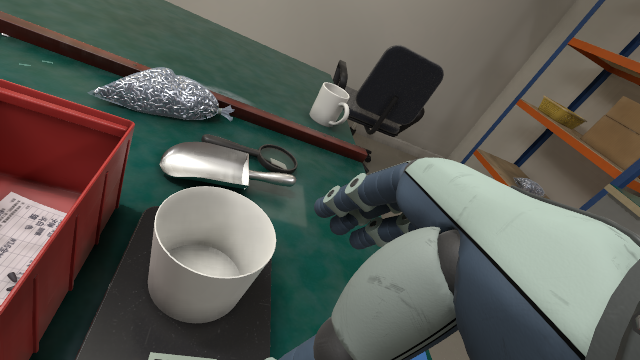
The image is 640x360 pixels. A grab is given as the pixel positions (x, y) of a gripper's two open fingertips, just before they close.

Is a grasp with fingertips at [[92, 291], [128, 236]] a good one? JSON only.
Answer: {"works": false, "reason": "misses"}

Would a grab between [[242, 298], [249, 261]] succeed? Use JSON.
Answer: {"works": false, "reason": "off_balance"}

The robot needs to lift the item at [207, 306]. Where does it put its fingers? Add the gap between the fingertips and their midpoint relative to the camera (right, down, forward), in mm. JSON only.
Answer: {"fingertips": [[215, 323], [231, 268]], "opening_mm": 59, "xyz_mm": [-89, 106, 308]}

